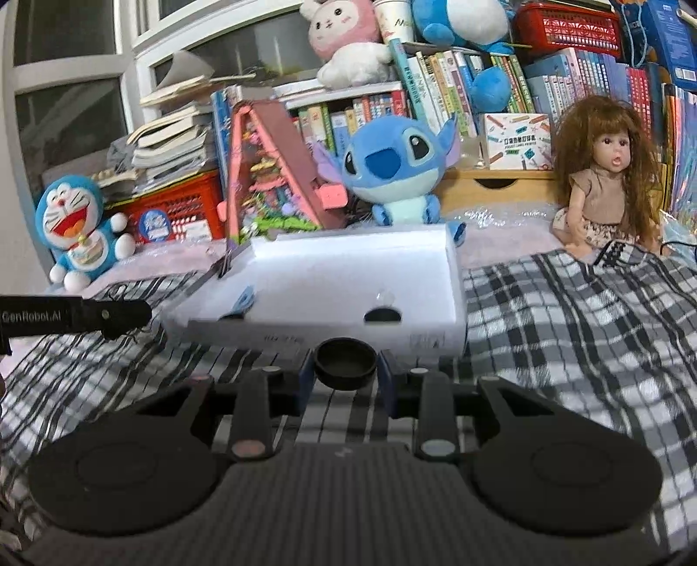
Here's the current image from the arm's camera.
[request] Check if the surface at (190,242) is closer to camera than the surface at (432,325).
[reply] No.
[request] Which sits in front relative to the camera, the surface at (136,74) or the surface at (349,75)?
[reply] The surface at (349,75).
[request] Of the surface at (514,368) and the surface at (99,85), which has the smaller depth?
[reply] The surface at (514,368).
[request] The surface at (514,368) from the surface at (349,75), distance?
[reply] 0.528 m.
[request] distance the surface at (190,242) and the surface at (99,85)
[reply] 0.605 m.
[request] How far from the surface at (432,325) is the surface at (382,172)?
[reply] 0.240 m.
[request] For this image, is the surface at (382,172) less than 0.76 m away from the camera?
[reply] Yes.
